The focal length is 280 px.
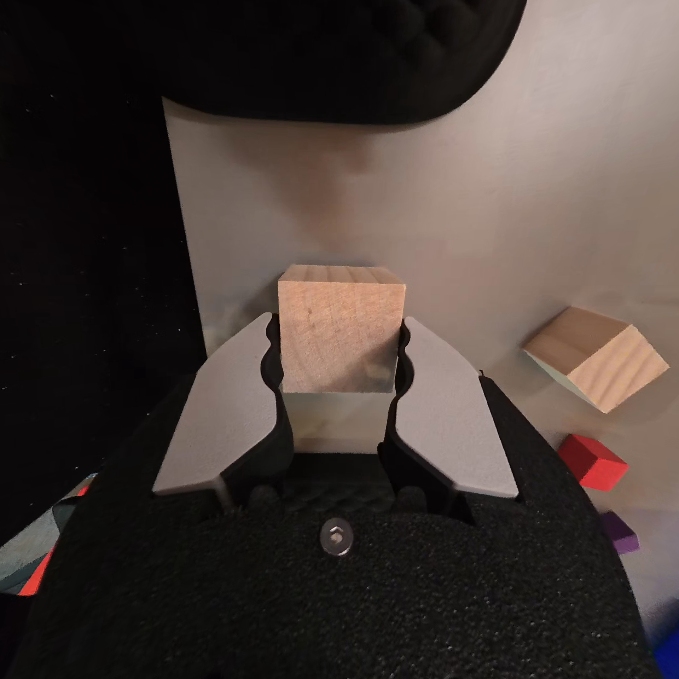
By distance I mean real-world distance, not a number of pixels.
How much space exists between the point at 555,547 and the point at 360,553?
36 millimetres

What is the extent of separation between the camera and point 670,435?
0.22 metres

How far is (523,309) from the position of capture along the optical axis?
0.18 metres

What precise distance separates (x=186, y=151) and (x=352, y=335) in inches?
5.08

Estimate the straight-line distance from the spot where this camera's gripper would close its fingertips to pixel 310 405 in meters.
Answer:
0.08

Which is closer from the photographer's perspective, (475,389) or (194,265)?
(475,389)

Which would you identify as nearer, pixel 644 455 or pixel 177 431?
pixel 177 431

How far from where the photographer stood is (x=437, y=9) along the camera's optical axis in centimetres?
11.5

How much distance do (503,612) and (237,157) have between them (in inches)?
7.37

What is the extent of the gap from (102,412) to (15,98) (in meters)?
0.18

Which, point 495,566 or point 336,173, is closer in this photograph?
point 495,566

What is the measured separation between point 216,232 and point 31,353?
130mm

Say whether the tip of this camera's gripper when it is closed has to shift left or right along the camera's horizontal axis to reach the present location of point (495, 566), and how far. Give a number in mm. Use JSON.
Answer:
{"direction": "right", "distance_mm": 25}

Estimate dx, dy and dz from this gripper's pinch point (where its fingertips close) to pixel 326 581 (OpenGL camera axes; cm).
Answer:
(-0.2, -4.7, 9.9)

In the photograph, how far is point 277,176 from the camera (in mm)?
151

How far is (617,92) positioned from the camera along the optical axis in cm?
14.0

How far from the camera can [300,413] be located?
8.07 inches

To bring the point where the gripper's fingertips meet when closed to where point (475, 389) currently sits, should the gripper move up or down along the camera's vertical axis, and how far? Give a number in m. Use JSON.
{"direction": "down", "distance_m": 0.025}

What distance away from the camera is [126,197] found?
0.498ft

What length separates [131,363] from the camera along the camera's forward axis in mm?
191

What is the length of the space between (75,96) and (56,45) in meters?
0.02

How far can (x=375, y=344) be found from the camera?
12.1cm

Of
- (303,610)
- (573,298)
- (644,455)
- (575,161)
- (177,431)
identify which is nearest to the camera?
(303,610)

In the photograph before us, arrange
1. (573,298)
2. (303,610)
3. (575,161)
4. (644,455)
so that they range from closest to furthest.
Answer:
(303,610)
(575,161)
(573,298)
(644,455)

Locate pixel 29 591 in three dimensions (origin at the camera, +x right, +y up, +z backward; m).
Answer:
(-0.983, -0.798, -0.902)

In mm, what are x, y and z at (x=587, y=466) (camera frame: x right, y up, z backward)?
(170, -87, -196)

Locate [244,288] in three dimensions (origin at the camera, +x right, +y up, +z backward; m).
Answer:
(-0.058, 0.031, -0.172)
